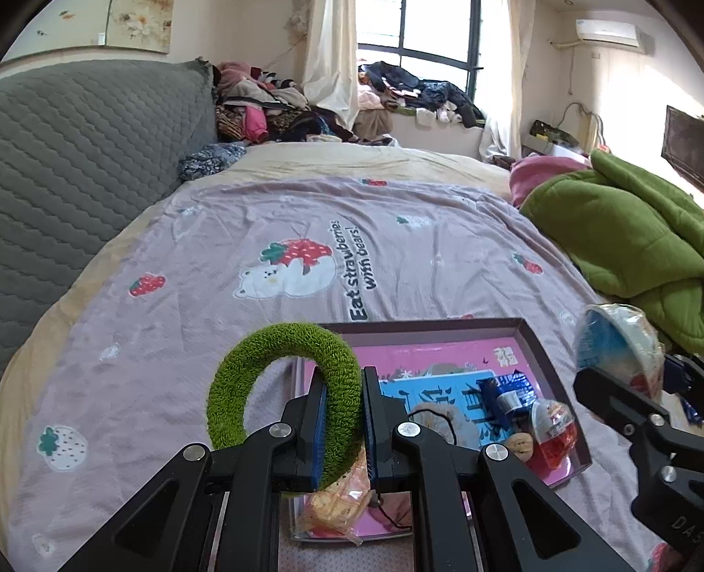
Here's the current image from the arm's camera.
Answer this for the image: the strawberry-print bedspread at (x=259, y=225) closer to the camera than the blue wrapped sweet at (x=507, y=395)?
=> no
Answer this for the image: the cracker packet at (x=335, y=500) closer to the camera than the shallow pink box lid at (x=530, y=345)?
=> yes
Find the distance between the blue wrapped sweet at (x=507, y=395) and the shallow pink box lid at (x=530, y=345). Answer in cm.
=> 10.9 centimeters
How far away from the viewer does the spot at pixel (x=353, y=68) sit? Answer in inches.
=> 71.6 inches
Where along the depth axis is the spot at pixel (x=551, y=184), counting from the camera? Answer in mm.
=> 585 millimeters
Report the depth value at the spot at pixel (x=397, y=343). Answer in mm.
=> 329 millimeters
